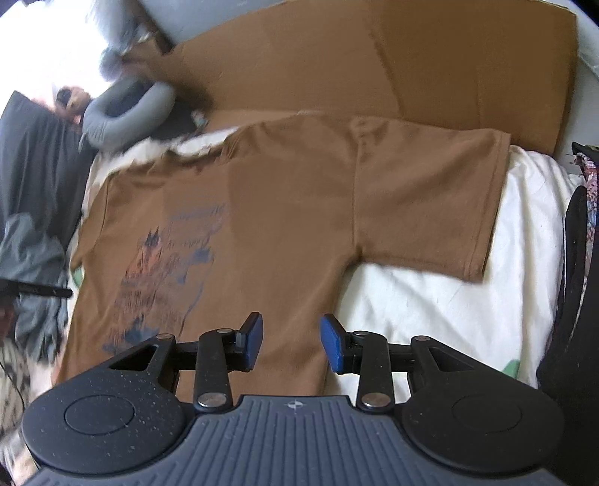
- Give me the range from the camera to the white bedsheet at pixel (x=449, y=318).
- Looking through the camera, the white bedsheet at pixel (x=449, y=318) is about 21.1 centimeters away.
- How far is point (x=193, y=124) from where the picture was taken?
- Looking through the camera, point (x=193, y=124) is about 63.5 centimeters away.
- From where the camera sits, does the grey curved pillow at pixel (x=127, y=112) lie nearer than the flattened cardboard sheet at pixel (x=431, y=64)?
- No.
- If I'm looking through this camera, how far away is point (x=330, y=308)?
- The distance between the lens and point (x=330, y=308) is 25.8 centimeters.
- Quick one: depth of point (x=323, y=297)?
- Point (x=323, y=297) appears at a camera distance of 26.3 centimeters.
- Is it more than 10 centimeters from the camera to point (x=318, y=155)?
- Yes.
